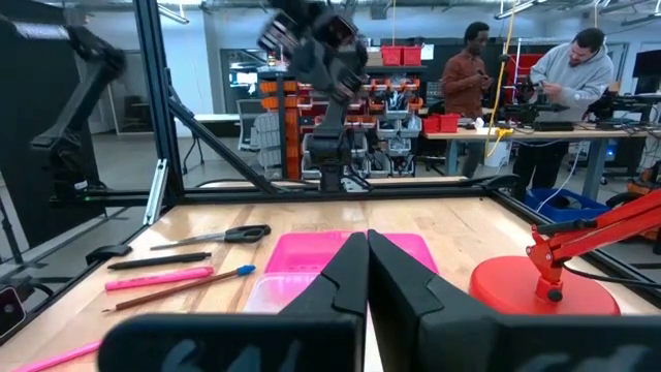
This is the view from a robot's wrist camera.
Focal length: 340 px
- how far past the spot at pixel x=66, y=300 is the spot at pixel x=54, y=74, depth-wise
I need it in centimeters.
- About 190.3 cm
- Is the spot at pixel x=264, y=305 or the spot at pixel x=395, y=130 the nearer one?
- The spot at pixel x=264, y=305
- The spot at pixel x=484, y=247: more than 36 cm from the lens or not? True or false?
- True
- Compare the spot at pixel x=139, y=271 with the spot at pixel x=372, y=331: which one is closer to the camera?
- The spot at pixel x=372, y=331
